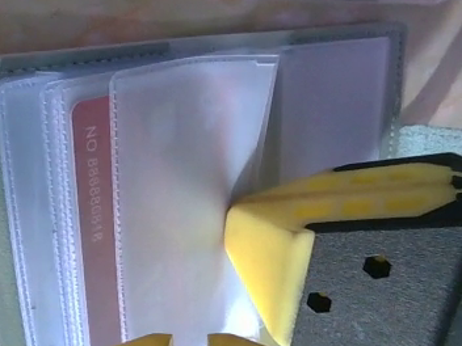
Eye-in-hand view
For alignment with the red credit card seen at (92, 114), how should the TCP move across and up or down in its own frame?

Move the gripper 2.3 cm to the left and 2.5 cm up.

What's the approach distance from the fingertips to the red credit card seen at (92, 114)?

About 4.0 cm, forward only.

